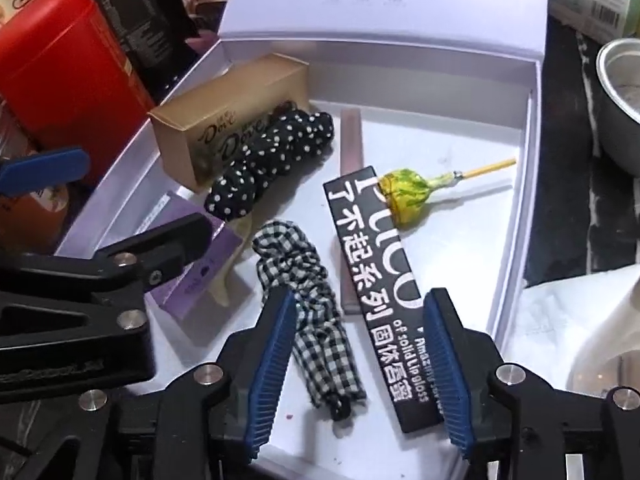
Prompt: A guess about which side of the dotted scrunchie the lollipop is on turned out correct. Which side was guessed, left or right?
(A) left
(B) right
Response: (B) right

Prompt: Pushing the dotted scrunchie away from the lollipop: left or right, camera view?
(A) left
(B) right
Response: (A) left

